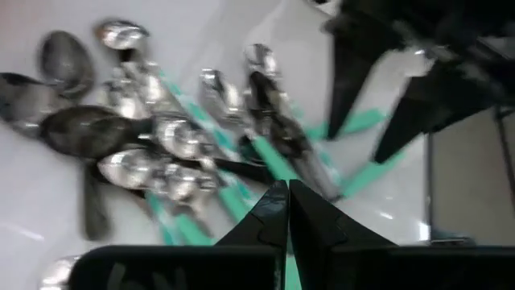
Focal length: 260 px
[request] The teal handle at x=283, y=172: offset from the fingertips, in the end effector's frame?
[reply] 1.1 centimetres right, 4.5 centimetres down and 11.5 centimetres forward.
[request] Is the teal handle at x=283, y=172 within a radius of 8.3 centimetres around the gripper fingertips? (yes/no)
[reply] No.
